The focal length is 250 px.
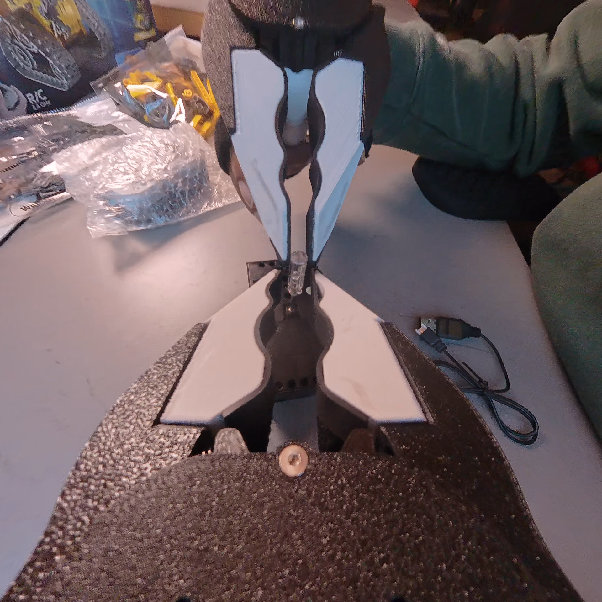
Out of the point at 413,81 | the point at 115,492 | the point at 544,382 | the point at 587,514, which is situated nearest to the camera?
the point at 115,492

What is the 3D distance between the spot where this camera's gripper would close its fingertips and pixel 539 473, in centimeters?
19.4

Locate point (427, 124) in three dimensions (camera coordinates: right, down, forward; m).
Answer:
(0.125, -0.175, 0.250)

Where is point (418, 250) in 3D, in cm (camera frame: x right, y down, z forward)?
(11.9, -5.1, 25.6)

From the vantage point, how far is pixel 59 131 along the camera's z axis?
0.28 metres

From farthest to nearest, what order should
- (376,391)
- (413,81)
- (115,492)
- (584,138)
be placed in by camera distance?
(584,138) > (413,81) > (376,391) > (115,492)

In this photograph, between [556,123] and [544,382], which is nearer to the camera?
[544,382]

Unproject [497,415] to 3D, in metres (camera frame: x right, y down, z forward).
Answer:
(0.136, 0.079, 0.175)

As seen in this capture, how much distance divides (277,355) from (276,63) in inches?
6.47

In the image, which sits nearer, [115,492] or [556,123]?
[115,492]

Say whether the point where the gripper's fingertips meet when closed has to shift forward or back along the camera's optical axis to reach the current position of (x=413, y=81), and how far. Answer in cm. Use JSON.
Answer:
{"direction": "forward", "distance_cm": 6.7}

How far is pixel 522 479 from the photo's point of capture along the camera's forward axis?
15.6cm

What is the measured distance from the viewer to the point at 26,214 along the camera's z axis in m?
0.23

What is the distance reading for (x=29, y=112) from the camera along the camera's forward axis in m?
0.33

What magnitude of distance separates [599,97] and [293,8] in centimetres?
28.4

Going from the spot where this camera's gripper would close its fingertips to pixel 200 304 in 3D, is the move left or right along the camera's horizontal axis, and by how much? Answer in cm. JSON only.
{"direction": "left", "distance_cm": 8.1}

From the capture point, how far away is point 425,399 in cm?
6.9

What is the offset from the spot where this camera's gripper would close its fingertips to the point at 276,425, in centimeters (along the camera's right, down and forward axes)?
(-1.6, 9.4, 0.9)

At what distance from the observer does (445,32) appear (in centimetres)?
249.9

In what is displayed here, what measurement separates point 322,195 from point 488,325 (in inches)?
7.45

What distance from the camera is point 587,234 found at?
19.4 centimetres

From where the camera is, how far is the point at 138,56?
0.34 m

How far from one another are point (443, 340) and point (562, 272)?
121 millimetres

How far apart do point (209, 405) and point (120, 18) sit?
583 mm

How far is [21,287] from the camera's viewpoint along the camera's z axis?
0.20m

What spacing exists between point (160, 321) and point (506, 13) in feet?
4.62

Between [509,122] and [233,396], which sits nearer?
[233,396]
